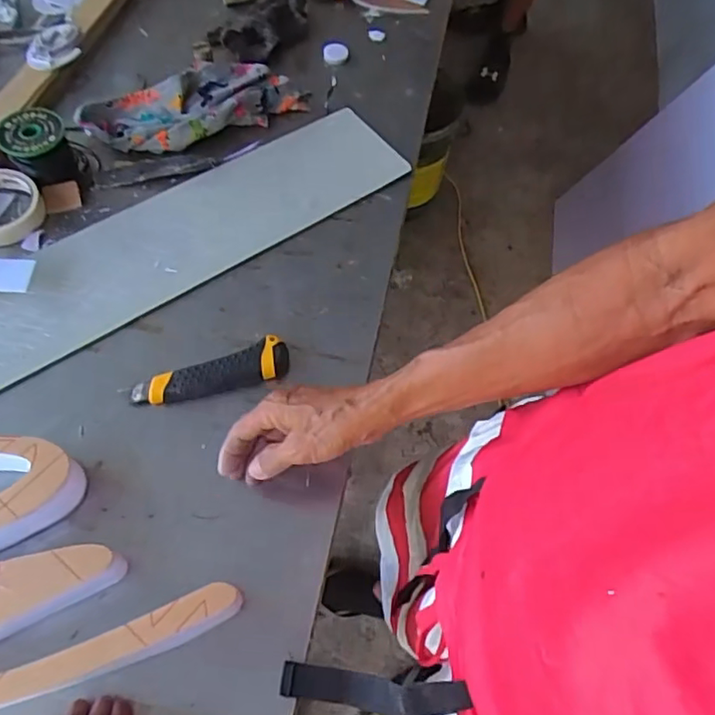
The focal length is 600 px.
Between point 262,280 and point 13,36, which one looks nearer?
point 262,280

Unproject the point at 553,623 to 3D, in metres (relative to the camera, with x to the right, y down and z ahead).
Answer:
(0.092, 0.124, 0.276)

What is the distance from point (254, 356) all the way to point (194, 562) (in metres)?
0.20

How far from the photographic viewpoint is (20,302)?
2.031 ft

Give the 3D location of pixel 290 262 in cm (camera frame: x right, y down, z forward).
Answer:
(-7.5, -10.6, 67.2)

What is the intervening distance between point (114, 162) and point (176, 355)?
27.5 cm

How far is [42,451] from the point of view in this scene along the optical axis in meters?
0.51

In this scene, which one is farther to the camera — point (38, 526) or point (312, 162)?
point (312, 162)

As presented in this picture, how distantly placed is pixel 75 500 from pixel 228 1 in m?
0.73

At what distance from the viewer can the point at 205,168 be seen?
72.1 cm

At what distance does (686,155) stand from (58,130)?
4.942 feet

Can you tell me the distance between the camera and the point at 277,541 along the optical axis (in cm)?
52.8

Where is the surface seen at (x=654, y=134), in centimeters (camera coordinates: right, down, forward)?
(76.1, -57.0, 150.9)

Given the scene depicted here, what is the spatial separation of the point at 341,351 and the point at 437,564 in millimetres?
241

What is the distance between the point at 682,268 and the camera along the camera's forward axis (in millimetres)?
365

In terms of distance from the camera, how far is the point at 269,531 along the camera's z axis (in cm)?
53.1

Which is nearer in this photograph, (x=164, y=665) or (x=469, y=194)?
(x=164, y=665)

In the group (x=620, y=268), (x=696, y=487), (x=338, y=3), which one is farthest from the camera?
(x=338, y=3)

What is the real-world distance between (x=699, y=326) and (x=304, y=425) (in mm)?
287

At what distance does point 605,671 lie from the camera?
0.26 meters

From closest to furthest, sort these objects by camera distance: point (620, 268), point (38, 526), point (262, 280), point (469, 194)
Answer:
1. point (620, 268)
2. point (38, 526)
3. point (262, 280)
4. point (469, 194)

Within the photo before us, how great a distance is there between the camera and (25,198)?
2.286ft

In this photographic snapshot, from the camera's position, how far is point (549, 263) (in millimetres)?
1724
